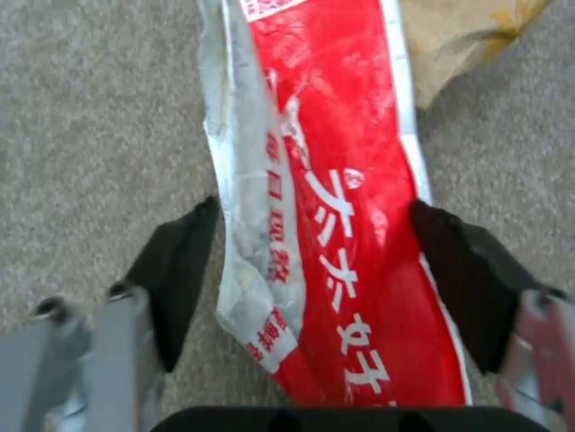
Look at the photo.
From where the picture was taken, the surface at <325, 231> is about 11.7cm away.
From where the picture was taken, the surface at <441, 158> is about 15.9cm away.
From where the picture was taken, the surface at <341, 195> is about 11.7cm away.
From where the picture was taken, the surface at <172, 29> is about 18.2cm away.
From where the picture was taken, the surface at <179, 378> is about 12.8cm away.
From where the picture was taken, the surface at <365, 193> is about 11.7cm away.
